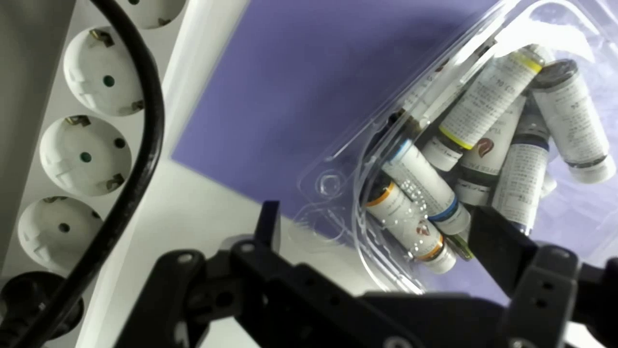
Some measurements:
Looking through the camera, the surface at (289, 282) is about 9 centimetres away.
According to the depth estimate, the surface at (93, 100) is 17 centimetres from the camera.
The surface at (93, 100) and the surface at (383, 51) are 16 centimetres apart.
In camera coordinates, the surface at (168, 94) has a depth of 18 centimetres.
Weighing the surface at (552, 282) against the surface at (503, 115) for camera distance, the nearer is the surface at (552, 282).
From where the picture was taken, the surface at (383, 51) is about 22 centimetres away.
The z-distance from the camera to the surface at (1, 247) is 21 centimetres.
